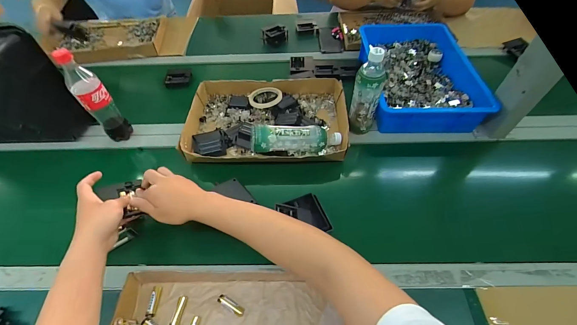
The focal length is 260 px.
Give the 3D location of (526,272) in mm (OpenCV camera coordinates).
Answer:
(449, 207, 495)

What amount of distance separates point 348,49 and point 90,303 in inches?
37.90

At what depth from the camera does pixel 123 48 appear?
3.042ft

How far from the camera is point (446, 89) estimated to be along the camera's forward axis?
736 millimetres

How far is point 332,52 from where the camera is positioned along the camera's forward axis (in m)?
0.934

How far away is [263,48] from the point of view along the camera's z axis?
100.0cm

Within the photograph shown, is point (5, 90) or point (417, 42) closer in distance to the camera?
point (5, 90)

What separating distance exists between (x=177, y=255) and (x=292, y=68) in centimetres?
64.7

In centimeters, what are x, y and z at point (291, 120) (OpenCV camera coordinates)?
(0.7, -11.1, 69.6)

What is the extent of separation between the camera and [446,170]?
833mm

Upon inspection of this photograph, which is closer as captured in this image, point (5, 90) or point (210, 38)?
point (5, 90)

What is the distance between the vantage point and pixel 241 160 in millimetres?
611

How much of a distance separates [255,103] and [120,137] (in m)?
0.373

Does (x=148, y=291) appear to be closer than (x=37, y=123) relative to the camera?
Yes

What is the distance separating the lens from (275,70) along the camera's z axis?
896 millimetres

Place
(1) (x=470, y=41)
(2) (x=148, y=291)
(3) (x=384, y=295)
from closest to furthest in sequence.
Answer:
(3) (x=384, y=295) → (2) (x=148, y=291) → (1) (x=470, y=41)

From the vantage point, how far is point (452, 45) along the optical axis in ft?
2.692

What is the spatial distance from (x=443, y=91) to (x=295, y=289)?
0.652m

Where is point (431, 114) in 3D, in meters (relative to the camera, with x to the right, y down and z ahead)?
(0.342, -0.116, 0.629)

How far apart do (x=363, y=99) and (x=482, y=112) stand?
28.9 centimetres

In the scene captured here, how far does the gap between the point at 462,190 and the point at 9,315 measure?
1.044 metres

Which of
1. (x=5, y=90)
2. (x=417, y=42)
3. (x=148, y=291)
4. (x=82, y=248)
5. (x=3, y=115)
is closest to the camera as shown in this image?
(x=82, y=248)

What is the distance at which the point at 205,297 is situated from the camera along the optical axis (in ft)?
1.538
